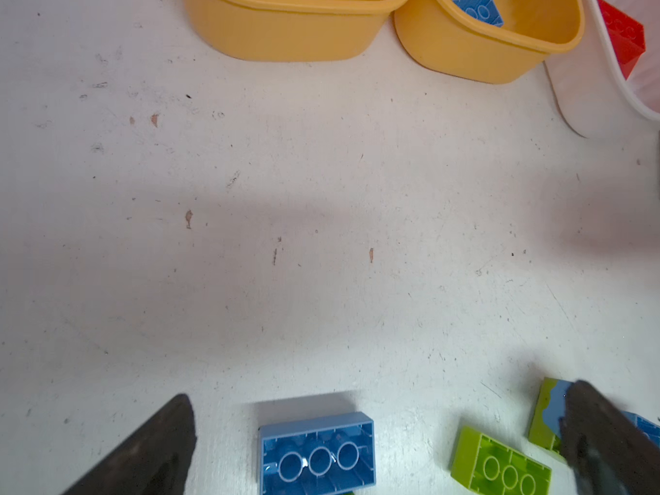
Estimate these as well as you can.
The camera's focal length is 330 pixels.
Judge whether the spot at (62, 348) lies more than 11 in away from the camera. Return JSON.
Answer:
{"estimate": false}
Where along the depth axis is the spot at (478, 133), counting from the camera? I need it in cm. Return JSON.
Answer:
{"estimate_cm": 28.4}
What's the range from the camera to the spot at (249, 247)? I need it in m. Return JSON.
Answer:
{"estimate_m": 0.214}
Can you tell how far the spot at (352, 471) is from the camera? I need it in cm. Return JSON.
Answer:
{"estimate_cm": 19.1}
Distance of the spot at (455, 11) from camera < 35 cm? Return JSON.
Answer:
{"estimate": true}
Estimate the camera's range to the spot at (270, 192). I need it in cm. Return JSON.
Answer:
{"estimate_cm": 22.3}
